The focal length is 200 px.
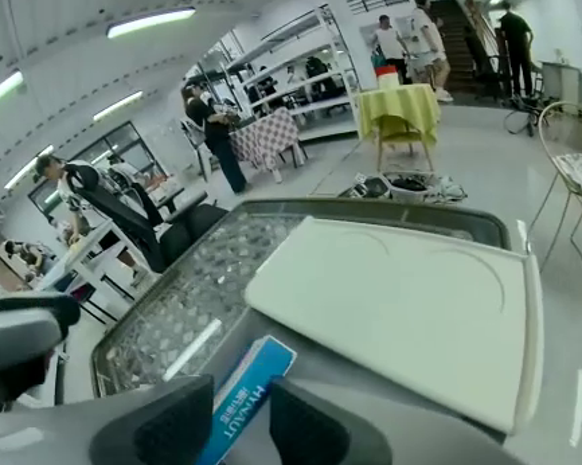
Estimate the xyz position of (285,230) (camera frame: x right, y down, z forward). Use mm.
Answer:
(-11, -5, 443)

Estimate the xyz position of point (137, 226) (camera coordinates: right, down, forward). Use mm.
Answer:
(-776, -64, 864)

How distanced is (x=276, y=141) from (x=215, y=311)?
2.424 m

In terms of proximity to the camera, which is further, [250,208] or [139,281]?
[139,281]

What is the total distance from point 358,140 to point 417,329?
3.324 metres

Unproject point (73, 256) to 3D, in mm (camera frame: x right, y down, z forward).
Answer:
(-1418, 78, 861)

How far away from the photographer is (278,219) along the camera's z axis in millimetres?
491

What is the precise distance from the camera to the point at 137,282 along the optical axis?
1787 mm

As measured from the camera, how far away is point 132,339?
0.298m

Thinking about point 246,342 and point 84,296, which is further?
point 84,296

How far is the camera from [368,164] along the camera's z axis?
220.3cm

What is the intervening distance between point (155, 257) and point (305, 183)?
5.794ft

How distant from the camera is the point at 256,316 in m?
0.199

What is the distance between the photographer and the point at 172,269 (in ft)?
1.459

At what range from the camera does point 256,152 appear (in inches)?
94.64

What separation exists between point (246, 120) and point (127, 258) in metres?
2.260

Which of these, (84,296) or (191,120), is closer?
(84,296)

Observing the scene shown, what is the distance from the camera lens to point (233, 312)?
30.3 cm

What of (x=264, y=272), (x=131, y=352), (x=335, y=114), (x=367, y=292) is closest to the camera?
(x=367, y=292)

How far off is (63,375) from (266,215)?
9.203ft

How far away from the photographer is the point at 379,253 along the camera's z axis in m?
0.193

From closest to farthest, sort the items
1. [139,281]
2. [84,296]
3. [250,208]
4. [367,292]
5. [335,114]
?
1. [367,292]
2. [250,208]
3. [84,296]
4. [139,281]
5. [335,114]

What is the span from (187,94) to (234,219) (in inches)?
92.55
